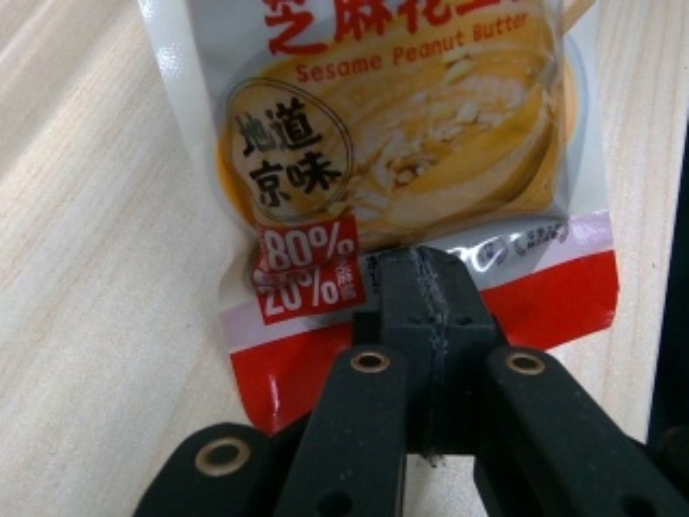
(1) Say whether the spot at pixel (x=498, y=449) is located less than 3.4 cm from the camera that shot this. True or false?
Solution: False
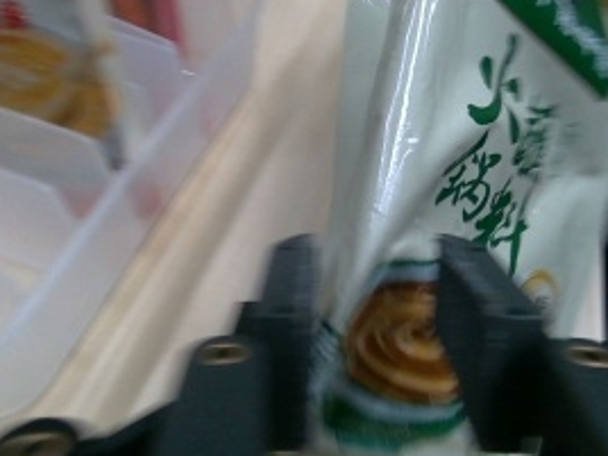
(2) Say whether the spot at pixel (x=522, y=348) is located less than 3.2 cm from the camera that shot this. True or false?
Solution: False
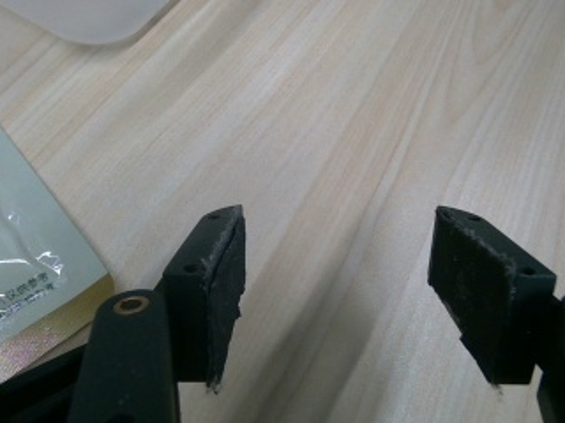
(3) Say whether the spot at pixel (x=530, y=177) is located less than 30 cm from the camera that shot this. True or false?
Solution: True
